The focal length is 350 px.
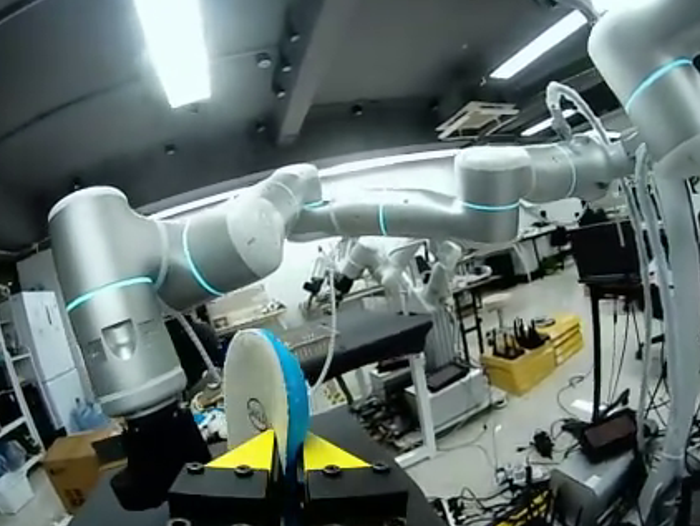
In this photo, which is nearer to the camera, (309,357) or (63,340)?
(309,357)

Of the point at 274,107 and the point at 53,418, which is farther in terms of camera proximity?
the point at 274,107

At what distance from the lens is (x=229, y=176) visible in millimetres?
4576

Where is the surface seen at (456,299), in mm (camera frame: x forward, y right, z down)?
(2357, 749, 235)

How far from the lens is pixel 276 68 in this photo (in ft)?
10.959

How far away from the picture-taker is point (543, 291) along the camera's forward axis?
456.9cm

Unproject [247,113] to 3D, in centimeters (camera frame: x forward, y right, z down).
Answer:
(410.6, -122.9, -196.2)

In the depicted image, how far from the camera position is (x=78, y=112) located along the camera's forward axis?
250.5cm

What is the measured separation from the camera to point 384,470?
81 mm

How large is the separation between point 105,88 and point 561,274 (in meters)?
6.746

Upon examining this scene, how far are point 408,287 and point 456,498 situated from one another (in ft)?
4.352

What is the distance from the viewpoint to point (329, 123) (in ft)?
16.173

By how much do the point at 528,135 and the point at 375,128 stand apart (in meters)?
2.919

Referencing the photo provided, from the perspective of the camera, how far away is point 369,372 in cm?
250.7

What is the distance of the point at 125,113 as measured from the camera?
296.3cm

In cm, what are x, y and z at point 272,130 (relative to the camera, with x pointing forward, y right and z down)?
(451.9, -99.4, -185.4)

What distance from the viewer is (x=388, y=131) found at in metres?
5.208

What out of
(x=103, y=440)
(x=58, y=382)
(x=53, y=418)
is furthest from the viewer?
(x=58, y=382)

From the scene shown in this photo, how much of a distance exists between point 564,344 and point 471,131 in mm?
4033

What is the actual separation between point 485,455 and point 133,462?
68.82 inches

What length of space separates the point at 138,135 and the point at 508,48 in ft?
16.125

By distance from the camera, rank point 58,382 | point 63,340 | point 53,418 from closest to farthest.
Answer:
point 53,418 → point 58,382 → point 63,340

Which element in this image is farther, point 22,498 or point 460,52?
point 460,52
